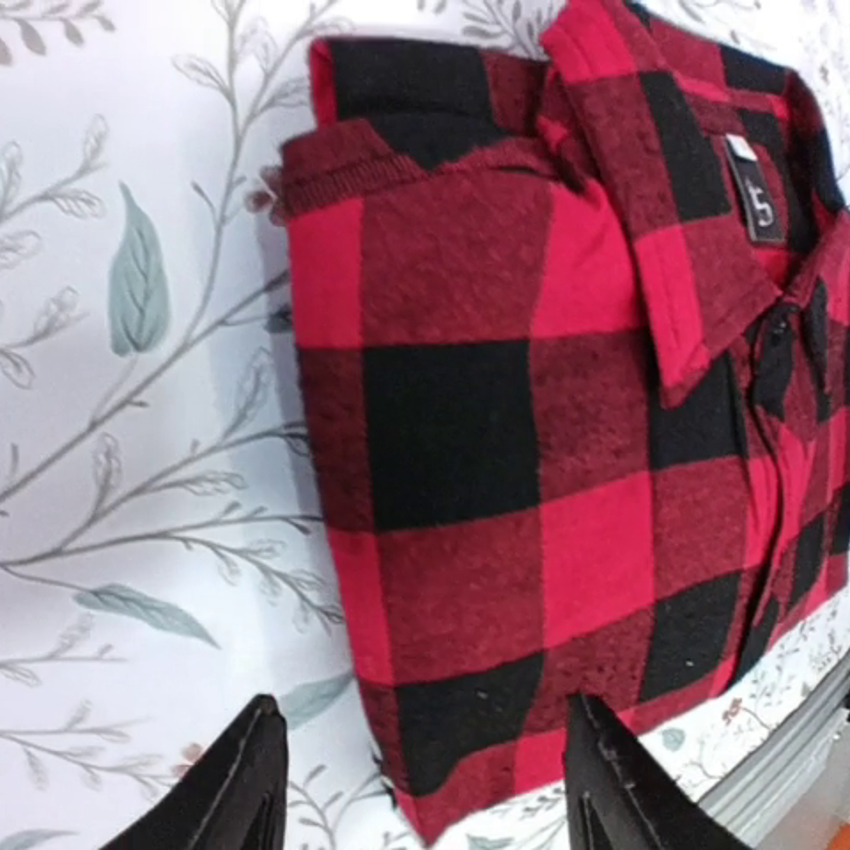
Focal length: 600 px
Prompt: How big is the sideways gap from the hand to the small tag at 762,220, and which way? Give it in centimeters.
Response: Just about 10.3 centimeters to the right.

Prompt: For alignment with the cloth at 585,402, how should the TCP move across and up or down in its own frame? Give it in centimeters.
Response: Move the gripper 3.6 centimeters to the right and 3.2 centimeters up.

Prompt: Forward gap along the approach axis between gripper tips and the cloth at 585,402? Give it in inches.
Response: 2.4 inches more.

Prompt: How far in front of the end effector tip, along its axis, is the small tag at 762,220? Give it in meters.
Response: About 0.108 meters, forward only.

